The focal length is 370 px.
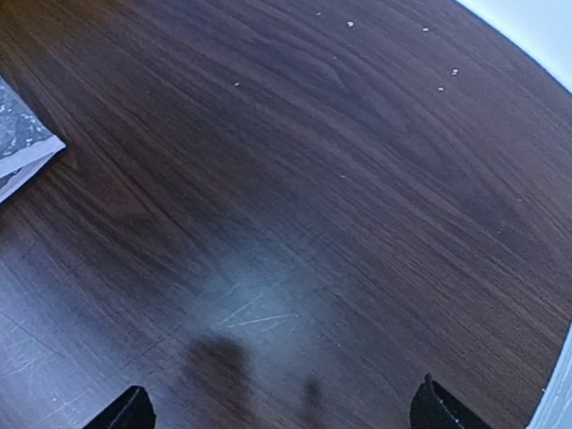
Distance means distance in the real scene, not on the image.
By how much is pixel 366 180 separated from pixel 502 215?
12.5cm

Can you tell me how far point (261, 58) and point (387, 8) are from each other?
0.533 feet

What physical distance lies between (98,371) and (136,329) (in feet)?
0.127

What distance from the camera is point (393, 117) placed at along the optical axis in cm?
29.2

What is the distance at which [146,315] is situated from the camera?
0.713 feet

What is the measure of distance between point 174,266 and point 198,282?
0.73 inches

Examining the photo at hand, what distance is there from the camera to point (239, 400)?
208 mm

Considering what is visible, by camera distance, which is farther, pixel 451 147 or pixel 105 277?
pixel 451 147

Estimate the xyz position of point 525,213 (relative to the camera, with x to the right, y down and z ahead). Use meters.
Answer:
(0.210, 0.000, 0.281)

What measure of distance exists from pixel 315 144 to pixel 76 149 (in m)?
0.180

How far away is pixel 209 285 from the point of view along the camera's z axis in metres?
0.229

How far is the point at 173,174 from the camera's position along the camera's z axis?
250 mm

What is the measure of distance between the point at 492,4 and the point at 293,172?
1.183 ft

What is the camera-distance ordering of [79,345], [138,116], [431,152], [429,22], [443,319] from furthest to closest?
[429,22] > [431,152] > [138,116] > [443,319] > [79,345]

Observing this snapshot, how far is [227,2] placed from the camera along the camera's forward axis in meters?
0.315

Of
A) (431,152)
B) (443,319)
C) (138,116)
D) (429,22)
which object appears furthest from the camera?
(429,22)

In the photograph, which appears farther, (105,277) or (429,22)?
(429,22)

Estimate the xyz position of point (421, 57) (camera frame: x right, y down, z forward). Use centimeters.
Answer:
(13.2, -15.1, 32.3)

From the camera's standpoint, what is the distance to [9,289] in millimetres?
206

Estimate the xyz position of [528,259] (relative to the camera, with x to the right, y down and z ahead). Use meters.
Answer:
(0.204, 0.038, 0.267)

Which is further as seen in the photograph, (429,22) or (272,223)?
(429,22)

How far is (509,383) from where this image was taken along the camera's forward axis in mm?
231

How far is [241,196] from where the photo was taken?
0.252 metres
